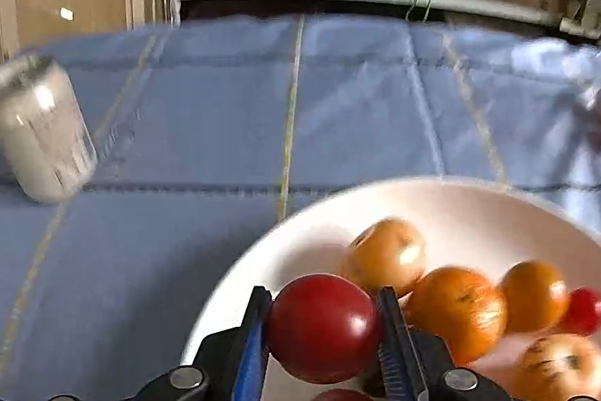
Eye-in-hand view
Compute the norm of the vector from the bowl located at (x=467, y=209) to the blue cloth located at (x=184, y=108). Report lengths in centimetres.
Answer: ~23.2 centimetres
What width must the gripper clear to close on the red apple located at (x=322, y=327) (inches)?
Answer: ~1.1 inches
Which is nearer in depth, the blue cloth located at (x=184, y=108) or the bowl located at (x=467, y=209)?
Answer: the bowl
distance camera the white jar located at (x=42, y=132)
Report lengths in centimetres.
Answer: ~21.7 centimetres
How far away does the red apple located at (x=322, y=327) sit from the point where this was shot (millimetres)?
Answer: ~99 millimetres
